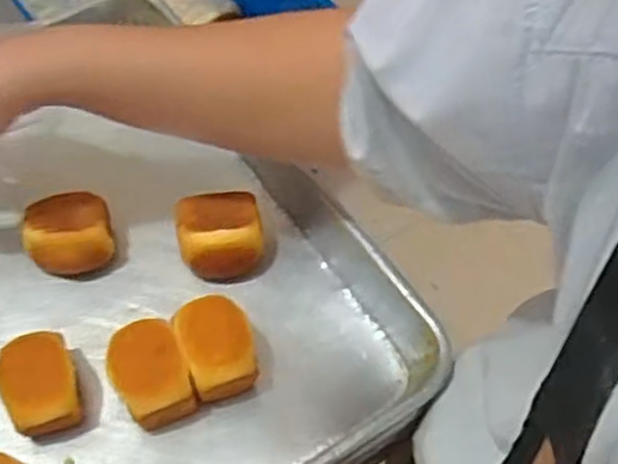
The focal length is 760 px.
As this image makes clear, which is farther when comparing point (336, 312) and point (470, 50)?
point (336, 312)

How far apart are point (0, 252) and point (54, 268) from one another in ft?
0.167

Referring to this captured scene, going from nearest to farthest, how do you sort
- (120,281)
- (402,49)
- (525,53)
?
(525,53), (402,49), (120,281)

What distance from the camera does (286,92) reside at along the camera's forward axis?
0.420 m

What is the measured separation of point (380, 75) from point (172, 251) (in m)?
0.243

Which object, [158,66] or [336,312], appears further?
[336,312]

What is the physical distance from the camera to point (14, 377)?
0.435 metres

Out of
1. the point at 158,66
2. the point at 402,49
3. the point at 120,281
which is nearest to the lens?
the point at 402,49

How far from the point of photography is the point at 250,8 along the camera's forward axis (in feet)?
4.563

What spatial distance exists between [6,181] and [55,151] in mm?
42

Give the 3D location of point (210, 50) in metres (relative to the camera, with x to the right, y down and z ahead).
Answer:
(-0.056, -0.101, 0.421)

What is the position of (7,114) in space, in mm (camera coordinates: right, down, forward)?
(-173, -68, 420)

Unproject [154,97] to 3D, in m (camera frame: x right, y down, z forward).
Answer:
(-0.091, -0.078, 0.435)

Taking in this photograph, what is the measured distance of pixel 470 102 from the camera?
1.036 feet

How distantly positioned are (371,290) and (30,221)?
230 millimetres

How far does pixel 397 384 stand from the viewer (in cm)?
49.3

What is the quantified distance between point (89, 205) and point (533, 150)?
0.306 meters

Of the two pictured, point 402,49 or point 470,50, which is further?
point 402,49

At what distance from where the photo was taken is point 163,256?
0.532 m

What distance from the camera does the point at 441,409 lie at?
0.449 m

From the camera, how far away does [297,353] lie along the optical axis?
50.0cm

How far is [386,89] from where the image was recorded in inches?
13.54

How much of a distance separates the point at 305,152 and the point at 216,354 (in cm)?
13.0
